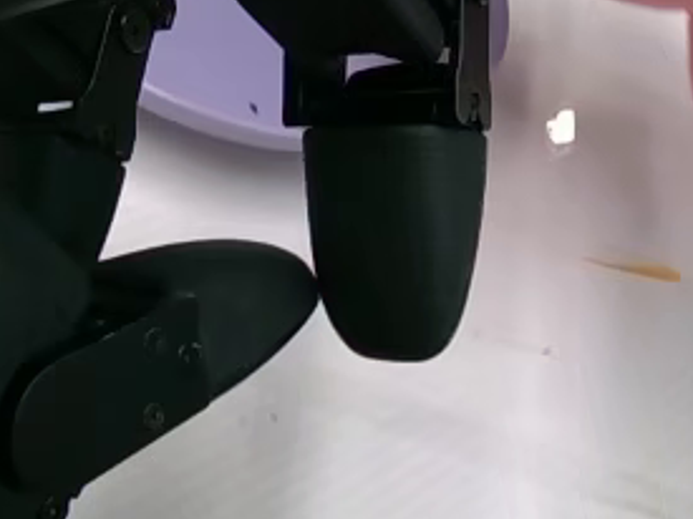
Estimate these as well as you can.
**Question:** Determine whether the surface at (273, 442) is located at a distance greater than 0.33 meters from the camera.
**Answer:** no

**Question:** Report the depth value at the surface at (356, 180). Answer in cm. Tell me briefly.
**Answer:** The surface at (356, 180) is at a depth of 13.1 centimeters.

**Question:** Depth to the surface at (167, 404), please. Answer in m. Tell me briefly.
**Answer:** Looking through the camera, the surface at (167, 404) is about 0.109 meters away.

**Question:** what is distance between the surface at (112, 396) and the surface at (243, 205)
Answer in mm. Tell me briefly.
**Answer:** distance from the surface at (112, 396) to the surface at (243, 205) is roughly 193 millimeters

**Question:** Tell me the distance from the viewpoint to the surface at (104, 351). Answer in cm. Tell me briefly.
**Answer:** The surface at (104, 351) is at a depth of 10.0 centimeters.

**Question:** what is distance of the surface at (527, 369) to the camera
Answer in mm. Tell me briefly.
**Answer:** The distance between the lens and the surface at (527, 369) is 303 millimeters.

